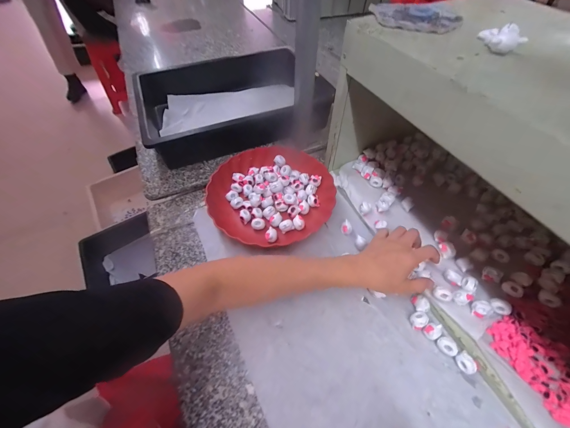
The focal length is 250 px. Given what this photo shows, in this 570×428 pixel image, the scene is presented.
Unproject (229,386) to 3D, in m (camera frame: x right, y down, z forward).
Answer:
(-0.076, 0.234, 0.335)

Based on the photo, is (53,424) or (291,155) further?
(291,155)

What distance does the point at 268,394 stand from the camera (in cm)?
32.9

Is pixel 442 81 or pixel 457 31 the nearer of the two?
pixel 442 81

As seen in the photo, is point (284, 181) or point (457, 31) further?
point (284, 181)

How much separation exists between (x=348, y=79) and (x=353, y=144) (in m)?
0.149

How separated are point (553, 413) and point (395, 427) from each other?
0.189 meters

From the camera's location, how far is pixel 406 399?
0.322 m

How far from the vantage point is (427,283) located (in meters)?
0.370

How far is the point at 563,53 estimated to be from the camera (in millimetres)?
259

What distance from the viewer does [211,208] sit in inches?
18.28

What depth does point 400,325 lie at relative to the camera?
374 millimetres

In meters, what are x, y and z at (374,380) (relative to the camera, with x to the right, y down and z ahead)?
(0.121, 0.224, 0.332)

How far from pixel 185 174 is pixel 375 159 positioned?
1.399 ft

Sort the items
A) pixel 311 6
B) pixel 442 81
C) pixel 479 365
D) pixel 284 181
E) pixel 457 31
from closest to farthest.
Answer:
pixel 442 81, pixel 457 31, pixel 479 365, pixel 311 6, pixel 284 181

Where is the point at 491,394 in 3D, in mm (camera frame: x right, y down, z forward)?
(270, 235, 321)

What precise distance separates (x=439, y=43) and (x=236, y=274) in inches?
14.57

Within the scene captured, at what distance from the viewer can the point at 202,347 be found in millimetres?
363

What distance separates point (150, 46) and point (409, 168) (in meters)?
1.140

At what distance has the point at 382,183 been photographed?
50.8cm

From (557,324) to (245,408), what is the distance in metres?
0.446

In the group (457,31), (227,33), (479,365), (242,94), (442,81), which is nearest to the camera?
(442,81)

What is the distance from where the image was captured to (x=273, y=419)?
314 millimetres
